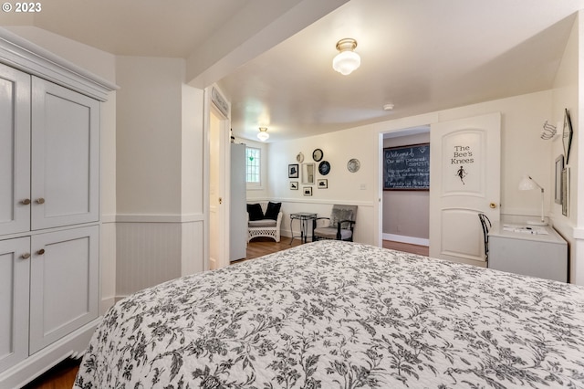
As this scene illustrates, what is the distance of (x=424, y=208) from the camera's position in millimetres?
4922

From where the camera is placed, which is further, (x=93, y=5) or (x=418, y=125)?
(x=418, y=125)

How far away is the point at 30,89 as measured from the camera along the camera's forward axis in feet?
4.33

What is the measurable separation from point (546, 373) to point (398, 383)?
1.17 ft

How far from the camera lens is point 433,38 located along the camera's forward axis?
1831 millimetres

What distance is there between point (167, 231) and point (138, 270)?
429 mm

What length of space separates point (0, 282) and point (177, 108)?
1607 millimetres

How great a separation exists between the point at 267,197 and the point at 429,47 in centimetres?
463

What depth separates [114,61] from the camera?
2154mm

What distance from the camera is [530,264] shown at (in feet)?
6.40

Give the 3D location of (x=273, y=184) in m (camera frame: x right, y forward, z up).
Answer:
(-0.46, 6.00, 0.23)

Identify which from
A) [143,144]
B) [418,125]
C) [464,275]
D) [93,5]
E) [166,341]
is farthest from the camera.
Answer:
[418,125]

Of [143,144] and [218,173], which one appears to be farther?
[218,173]

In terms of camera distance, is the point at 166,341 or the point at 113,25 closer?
the point at 166,341

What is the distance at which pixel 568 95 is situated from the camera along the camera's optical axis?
1.88 meters

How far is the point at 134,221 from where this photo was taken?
2.19 metres

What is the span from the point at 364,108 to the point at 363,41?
1.63m

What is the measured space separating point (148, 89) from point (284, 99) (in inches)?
59.6

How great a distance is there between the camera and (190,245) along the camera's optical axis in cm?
231

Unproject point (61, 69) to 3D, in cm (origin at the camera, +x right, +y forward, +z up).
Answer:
(-134, 143, 72)

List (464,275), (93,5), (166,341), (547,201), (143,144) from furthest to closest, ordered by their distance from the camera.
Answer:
(547,201), (143,144), (93,5), (464,275), (166,341)

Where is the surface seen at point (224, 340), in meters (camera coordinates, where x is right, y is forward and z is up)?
(-0.20, 0.72, -0.42)

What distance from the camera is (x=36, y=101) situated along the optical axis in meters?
1.35
